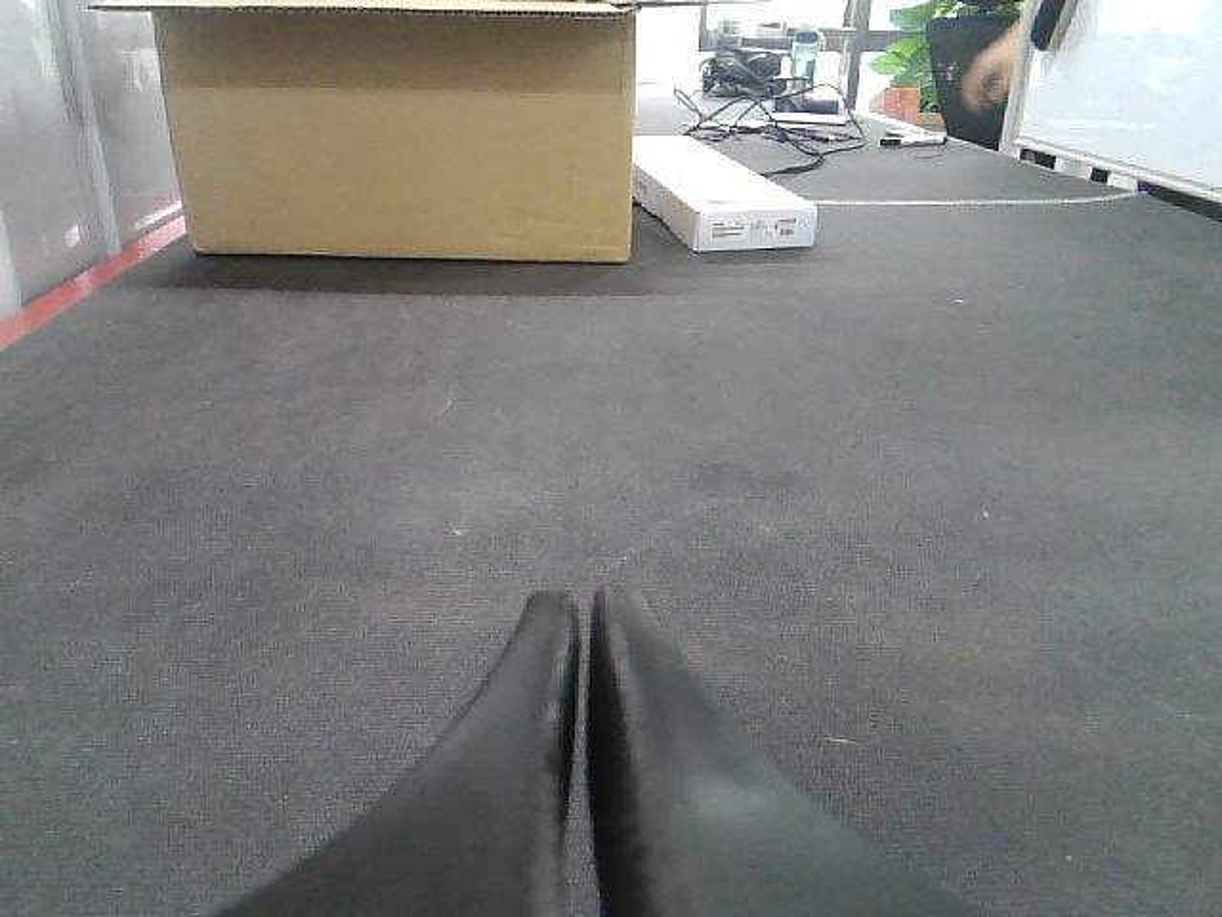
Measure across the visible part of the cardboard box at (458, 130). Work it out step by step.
Physical span ~ 44.4 cm
Endpoints: (172, 130), (631, 130)
Span in the image = 631 - 172 = 459 px
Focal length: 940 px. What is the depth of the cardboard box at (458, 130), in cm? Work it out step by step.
Depth = focal length * physical span / span in the image = 940 * 44.4 / 459 = 90.9 cm
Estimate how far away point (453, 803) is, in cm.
7.2
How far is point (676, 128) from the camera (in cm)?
199.5
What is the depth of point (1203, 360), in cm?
72.8
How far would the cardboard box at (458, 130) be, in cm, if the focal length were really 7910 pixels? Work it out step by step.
Depth = focal length * physical span / span in the image = 7910 * 44.4 / 459 = 765.2 cm
